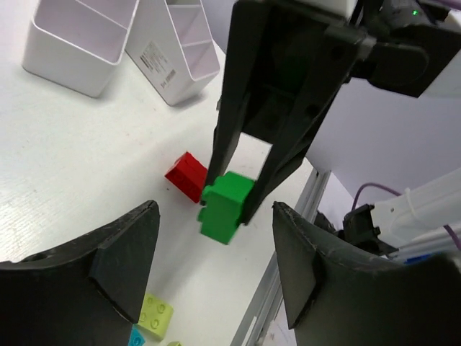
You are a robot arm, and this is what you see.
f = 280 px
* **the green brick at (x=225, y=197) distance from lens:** 0.16 metres
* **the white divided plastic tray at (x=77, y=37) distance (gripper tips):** 0.34 metres
